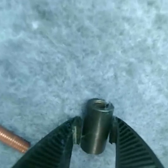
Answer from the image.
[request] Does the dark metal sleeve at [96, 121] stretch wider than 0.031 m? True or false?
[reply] false
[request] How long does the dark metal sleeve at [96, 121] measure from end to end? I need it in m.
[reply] Around 0.037 m, longest side.
